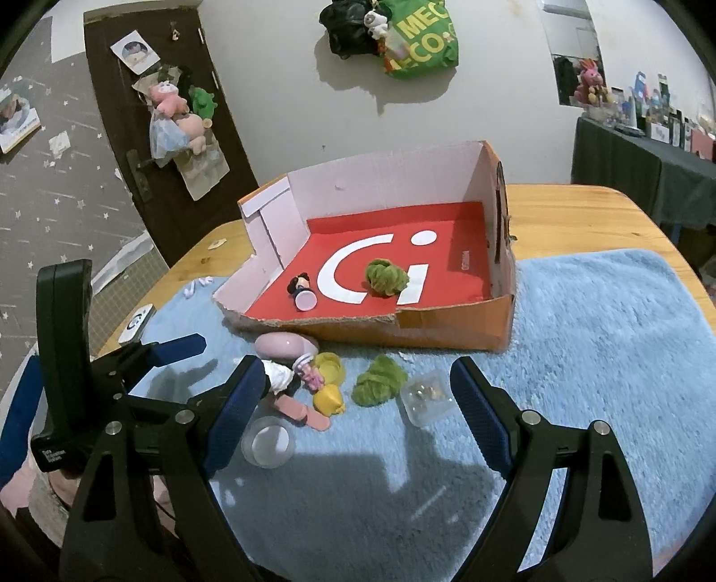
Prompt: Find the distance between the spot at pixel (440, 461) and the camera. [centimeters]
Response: 13.5

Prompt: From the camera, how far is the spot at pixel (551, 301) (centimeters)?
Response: 19.7

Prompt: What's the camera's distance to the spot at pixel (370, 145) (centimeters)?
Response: 127.0

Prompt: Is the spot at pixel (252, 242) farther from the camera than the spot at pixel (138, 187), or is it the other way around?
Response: spot at pixel (138, 187)

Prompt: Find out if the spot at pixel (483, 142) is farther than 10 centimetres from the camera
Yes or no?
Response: Yes

